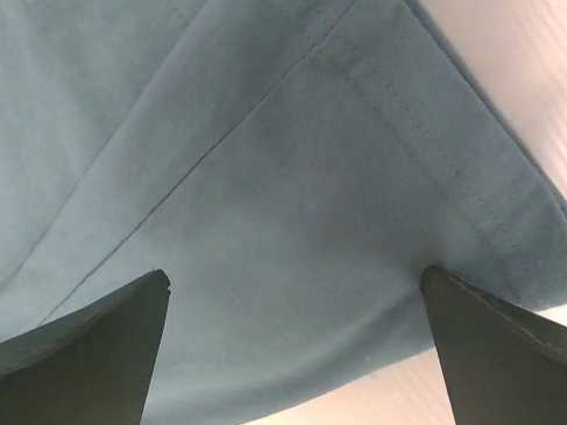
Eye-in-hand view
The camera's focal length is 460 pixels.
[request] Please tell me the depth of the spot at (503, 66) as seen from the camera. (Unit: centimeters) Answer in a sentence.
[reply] In this image, the depth of the spot at (503, 66) is roughly 11.6 cm.
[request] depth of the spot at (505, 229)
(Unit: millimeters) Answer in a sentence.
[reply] The spot at (505, 229) has a depth from the camera of 132 mm.
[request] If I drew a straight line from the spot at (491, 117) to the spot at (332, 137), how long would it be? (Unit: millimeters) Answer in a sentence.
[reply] The segment joining the spot at (491, 117) and the spot at (332, 137) has a length of 45 mm.
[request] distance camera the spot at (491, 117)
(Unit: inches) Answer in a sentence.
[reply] From the lens, the spot at (491, 117) is about 4.8 in away.
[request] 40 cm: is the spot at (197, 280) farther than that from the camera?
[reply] no
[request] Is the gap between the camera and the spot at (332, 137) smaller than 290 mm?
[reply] yes
